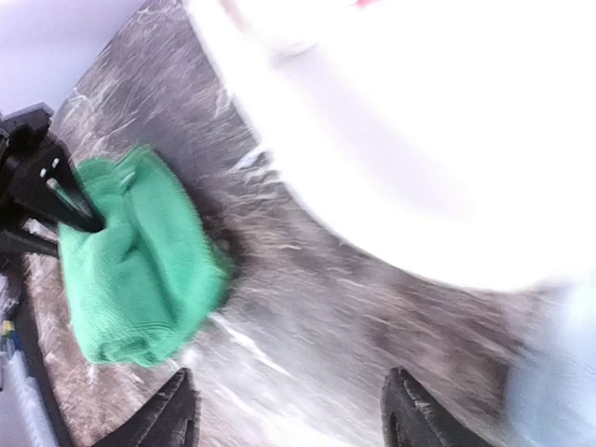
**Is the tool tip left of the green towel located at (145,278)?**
No.

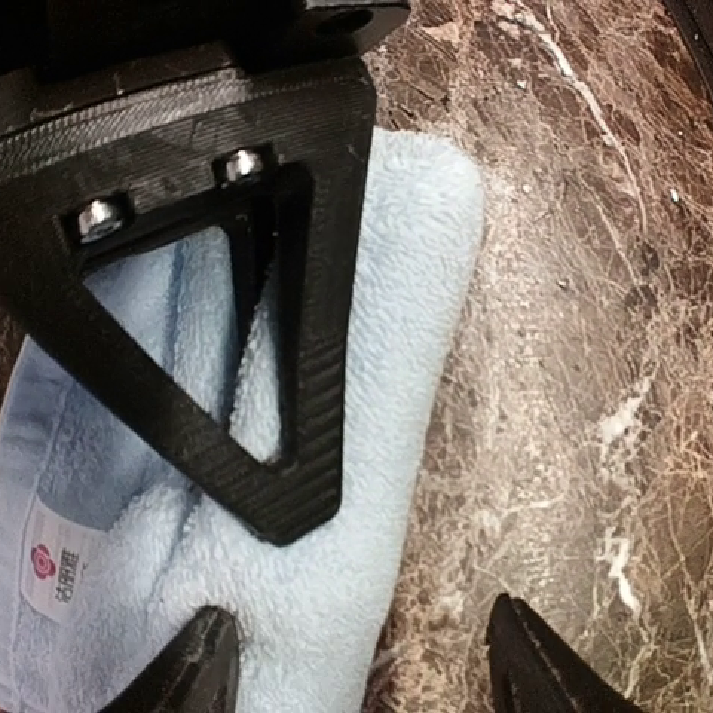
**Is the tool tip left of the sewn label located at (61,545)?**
No.

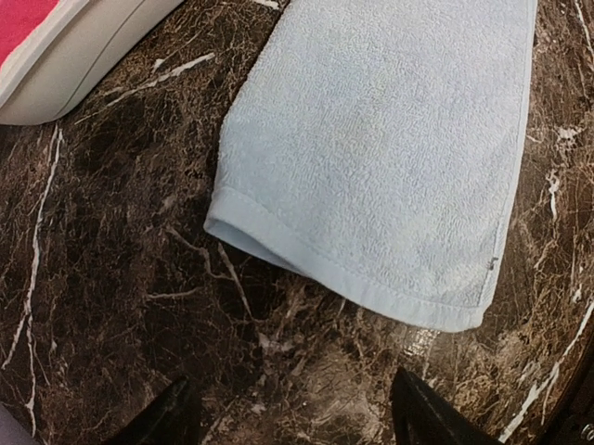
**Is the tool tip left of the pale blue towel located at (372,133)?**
Yes.

